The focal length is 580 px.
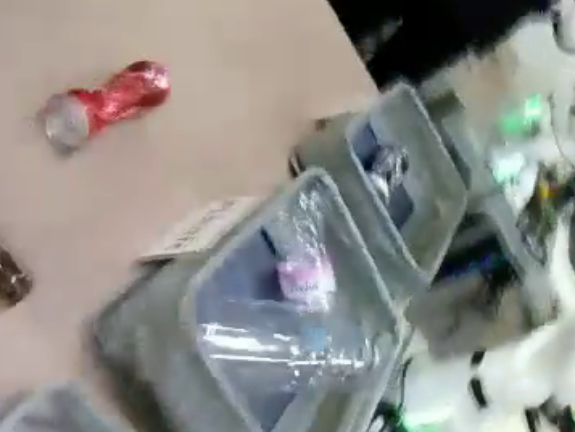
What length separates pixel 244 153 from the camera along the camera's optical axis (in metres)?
0.670

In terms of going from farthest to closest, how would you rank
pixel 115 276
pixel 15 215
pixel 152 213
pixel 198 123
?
1. pixel 198 123
2. pixel 152 213
3. pixel 115 276
4. pixel 15 215

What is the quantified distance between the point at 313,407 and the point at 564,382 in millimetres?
436

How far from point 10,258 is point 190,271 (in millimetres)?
131

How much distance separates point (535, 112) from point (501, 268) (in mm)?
864

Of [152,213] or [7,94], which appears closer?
[7,94]

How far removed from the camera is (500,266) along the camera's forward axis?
2047 millimetres

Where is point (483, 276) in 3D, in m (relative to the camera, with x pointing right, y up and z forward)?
(0.731, -0.220, 2.085)

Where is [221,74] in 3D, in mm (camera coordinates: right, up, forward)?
(-82, 169, 689)

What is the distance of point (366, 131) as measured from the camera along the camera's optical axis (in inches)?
35.06

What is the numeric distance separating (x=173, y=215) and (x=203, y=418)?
0.222 metres

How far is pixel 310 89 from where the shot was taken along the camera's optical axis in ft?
2.730

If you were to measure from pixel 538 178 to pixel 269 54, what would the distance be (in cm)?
150.9

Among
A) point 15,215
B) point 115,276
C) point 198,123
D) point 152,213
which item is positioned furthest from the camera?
point 198,123

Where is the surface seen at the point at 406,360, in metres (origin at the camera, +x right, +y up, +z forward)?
(0.212, -0.259, 1.012)

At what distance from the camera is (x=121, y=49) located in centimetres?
58.1

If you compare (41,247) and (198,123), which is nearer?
(41,247)

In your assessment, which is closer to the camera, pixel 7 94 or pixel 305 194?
pixel 7 94

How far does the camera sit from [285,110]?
766 millimetres

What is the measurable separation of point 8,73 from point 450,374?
78.3 cm

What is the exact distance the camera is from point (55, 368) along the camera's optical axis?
40.6 centimetres

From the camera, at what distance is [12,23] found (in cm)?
48.3

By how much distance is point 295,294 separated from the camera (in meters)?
0.574
